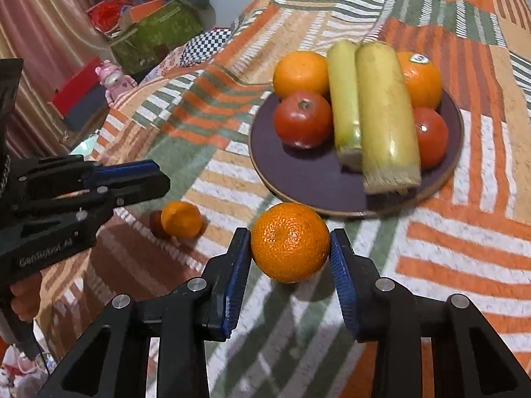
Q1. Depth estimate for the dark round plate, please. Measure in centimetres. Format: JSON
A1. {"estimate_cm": 20.3}

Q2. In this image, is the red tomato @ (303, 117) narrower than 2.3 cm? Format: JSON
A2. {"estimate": false}

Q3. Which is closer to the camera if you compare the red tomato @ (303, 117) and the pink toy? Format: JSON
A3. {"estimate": "red tomato"}

